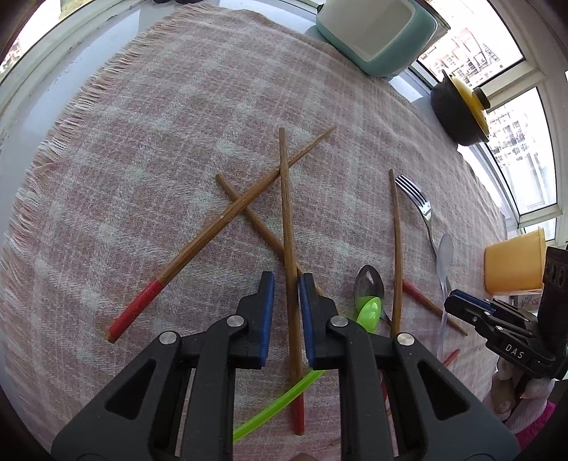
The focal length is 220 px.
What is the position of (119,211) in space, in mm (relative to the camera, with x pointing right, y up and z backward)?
(-96, 7, -101)

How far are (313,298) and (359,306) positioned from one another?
63mm

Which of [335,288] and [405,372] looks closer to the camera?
[405,372]

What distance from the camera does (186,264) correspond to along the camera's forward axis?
112 mm

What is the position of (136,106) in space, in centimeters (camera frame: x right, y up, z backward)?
(-10.9, 8.6, -11.5)

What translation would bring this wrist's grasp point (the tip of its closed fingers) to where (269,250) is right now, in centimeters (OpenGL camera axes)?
(-0.9, 1.9, -0.1)

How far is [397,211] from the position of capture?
183 mm

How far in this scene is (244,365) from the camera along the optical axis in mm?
66

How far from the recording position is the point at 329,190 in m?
0.160

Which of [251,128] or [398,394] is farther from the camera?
[251,128]

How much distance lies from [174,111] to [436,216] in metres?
0.284

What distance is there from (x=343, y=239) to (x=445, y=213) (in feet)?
0.618

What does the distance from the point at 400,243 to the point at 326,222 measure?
0.257ft

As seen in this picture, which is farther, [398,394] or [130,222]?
[130,222]

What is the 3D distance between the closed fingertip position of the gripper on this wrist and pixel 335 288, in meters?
0.039

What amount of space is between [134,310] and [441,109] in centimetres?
52.1

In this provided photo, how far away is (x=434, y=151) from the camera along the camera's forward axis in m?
0.260

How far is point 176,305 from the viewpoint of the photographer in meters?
0.103

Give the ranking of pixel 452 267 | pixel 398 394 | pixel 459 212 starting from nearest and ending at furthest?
pixel 398 394 < pixel 452 267 < pixel 459 212

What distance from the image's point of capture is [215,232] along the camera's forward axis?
119mm

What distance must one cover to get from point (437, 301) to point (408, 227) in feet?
0.321

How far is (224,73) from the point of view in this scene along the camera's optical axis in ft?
0.488

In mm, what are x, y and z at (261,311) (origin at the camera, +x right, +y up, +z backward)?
(-10, -37, -87)

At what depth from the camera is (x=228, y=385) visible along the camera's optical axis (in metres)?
0.051

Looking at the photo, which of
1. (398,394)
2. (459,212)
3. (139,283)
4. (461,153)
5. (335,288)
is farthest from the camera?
(461,153)

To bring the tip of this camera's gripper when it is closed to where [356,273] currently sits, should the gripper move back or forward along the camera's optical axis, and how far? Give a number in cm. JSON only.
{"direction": "forward", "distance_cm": 2.2}

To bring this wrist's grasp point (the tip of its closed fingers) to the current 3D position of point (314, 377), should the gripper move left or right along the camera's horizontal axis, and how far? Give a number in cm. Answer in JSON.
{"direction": "right", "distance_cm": 1.9}
